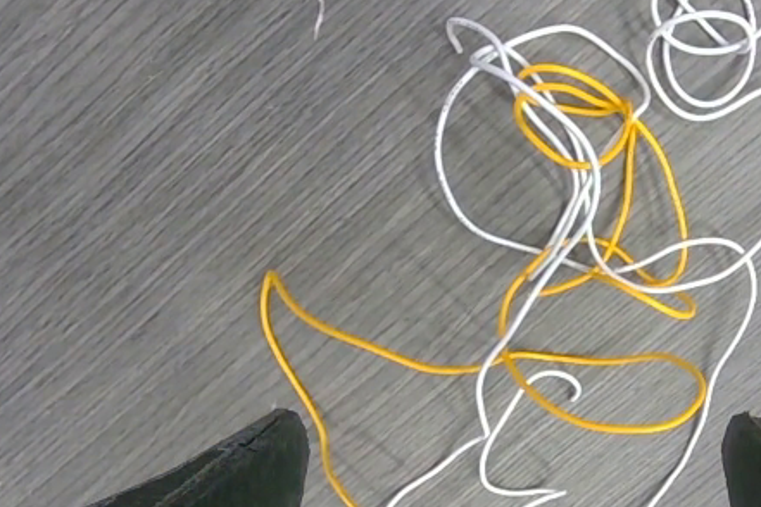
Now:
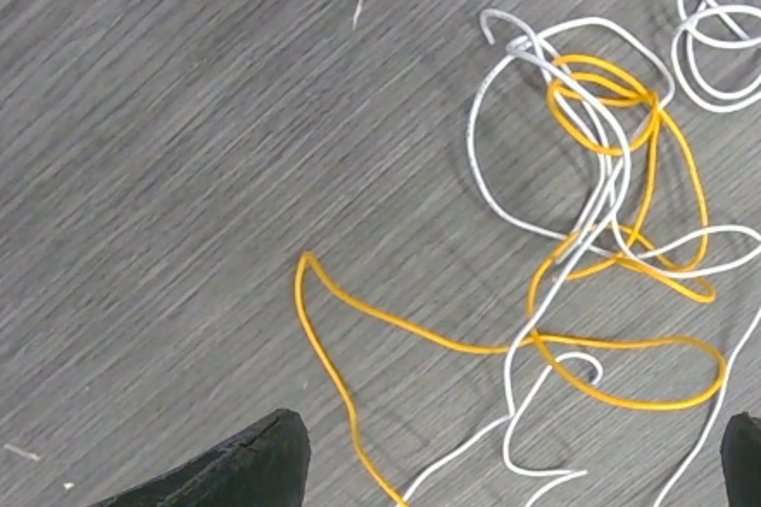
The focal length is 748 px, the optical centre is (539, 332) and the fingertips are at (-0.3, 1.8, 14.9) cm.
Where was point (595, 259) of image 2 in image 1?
[571, 274]
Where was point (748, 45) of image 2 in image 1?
[726, 51]
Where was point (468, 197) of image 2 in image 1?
[438, 211]
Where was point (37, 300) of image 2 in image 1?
out of view
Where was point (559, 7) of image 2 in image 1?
[530, 14]
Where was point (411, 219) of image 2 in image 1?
[380, 235]
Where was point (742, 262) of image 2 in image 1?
[724, 276]
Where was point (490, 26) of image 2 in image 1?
[457, 35]
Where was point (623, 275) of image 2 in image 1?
[601, 289]
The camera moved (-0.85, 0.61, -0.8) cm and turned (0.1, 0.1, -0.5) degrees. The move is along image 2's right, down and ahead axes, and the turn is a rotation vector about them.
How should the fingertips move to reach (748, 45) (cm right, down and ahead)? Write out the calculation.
In image 1: (726, 51)
Lens distortion: small
With the camera's turn undone = (726, 51) rotated by (-0.1, -0.1, 0.5) degrees = (727, 54)
Shift in x = 727 − 748 = -21 px
Pixels from centre = 727 − 539 = 188 px
Depth = (focal length × move right − pixels from centre × move ahead) / shift = (748 × (-0.85) − 188 × (-0.8)) / (-21) = (-635.8 − (-150.4)) / (-21) = -485.4 / (-21) = 23.1 cm
Right of the camera = (x − centre x) × depth / focal length = (748 − 539) × 23.1 / 748 = 6.5 cm
Down from the camera = (y − centre y) × depth / focal length = (45 − 332) × 23.1 / 748 = -8.9 cm
From the fingertips = (right, down, depth) − fingertips = (6.5, -8.9, 23.1) − (-0.3, 1.8, 14.9) = (6.8, -10.7, 8.2) cm
Between the fingers? no
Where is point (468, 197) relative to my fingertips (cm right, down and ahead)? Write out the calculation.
In image 1: (438, 211)
Lens distortion: small
With the camera's turn undone = (438, 211) rotated by (-0.1, -0.1, 0.5) degrees = (438, 211)
Shift in x = 438 − 468 = -30 px
Pixels from centre = 438 − 539 = -101 px
Depth = (focal length × move right − pixels from centre × move ahead) / shift = (748 × (-0.85) − (-101) × (-0.8)) / (-30) = (-635.8 − 80.8) / (-30) = -716.6 / (-30) = 23.9 cm
Right of the camera = (x − centre x) × depth / focal length = (468 − 539) × 23.9 / 748 = -2.3 cm
Down from the camera = (y − centre y) × depth / focal length = (197 − 332) × 23.9 / 748 = -4.3 cm
From the fingertips = (right, down, depth) − fingertips = (-2.3, -4.3, 23.9) − (-0.3, 1.8, 14.9) = (-2.0, -6.1, 9.0) cm
Between the fingers? no
